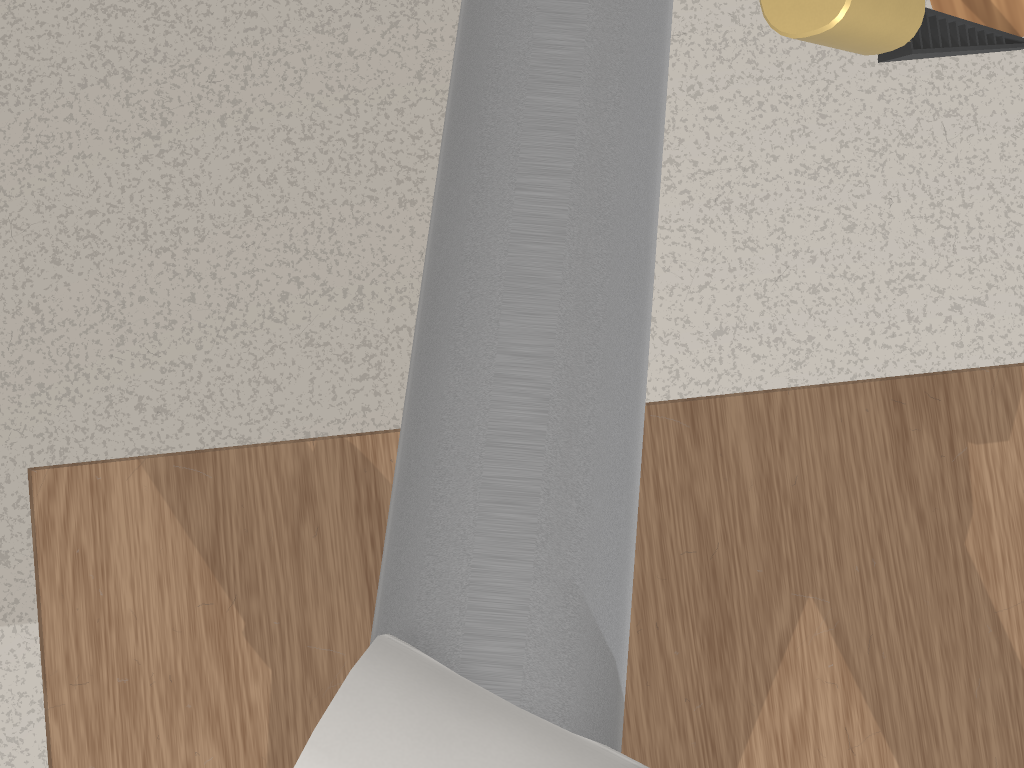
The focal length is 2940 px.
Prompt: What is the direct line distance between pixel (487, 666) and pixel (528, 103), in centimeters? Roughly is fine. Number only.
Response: 18

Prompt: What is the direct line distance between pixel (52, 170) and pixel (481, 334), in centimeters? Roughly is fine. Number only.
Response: 169

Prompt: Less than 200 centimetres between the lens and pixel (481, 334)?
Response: yes

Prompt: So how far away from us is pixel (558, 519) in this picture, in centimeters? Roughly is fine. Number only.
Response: 66

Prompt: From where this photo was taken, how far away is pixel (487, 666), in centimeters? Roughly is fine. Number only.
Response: 63

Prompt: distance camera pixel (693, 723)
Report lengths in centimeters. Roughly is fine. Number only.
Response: 131

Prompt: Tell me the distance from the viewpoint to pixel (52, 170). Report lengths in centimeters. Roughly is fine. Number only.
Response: 234

